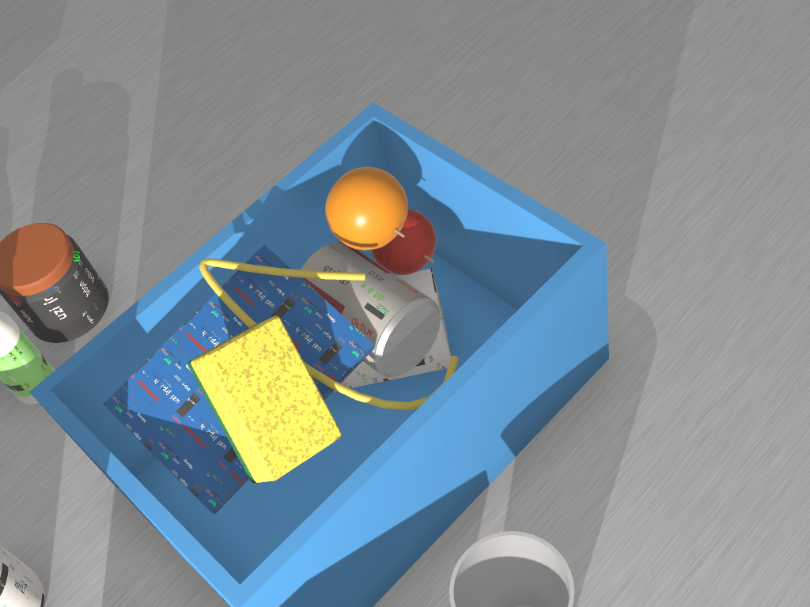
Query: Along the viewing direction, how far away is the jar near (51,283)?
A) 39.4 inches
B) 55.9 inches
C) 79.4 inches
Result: A) 39.4 inches
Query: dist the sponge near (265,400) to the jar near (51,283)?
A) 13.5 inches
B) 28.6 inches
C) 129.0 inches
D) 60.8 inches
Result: A) 13.5 inches
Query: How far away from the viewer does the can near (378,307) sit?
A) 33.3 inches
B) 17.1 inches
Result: A) 33.3 inches
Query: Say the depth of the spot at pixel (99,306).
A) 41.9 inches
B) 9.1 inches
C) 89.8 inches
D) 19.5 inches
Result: A) 41.9 inches
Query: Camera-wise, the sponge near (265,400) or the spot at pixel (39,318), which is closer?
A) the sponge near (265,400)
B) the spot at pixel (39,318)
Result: A) the sponge near (265,400)
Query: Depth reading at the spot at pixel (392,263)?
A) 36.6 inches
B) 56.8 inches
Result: A) 36.6 inches
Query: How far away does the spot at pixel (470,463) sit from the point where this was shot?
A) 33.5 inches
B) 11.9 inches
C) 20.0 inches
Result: A) 33.5 inches
